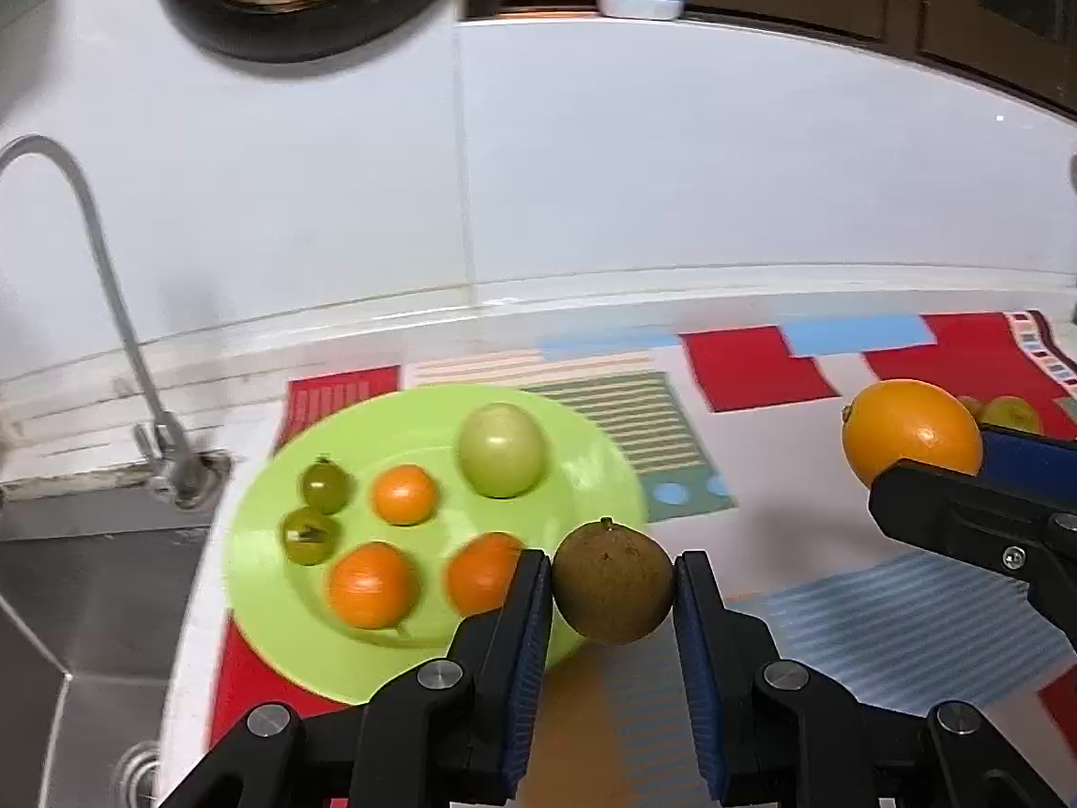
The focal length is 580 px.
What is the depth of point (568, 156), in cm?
36.3
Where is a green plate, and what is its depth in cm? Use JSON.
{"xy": [277, 598], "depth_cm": 23.4}
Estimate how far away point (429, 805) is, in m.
0.06
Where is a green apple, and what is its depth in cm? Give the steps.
Location: (501, 446)
Opposite edges: (475, 410), (526, 491)
Apparent span = √((526 - 475)² + (491 - 410)²) = 96 px
Physical span ≈ 5.0 cm
Distance = focal length · physical span / apparent span = 580 · 5.0 / 96 = 30.2 cm
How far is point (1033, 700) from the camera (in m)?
0.20
